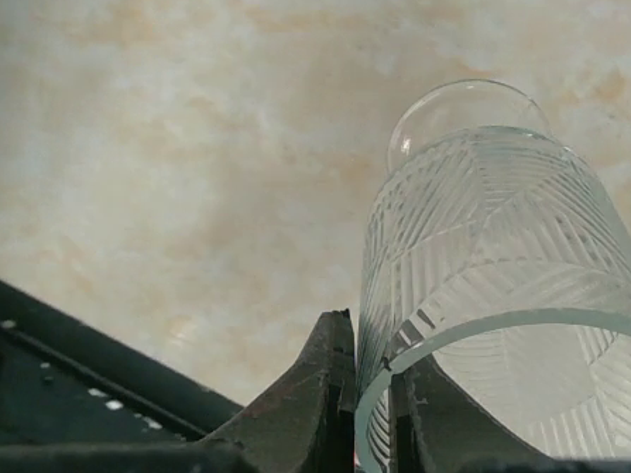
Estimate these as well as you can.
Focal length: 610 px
Prompt: Looking at this photo, what's the depth of the surface at 178,74?
Response: ~428 millimeters

Prompt: How far off is the surface at 188,71 from whoever took this picture?
Response: ~425 millimeters

Prompt: how far is it the surface at 126,204 to the surface at 188,71
Response: ~103 millimeters

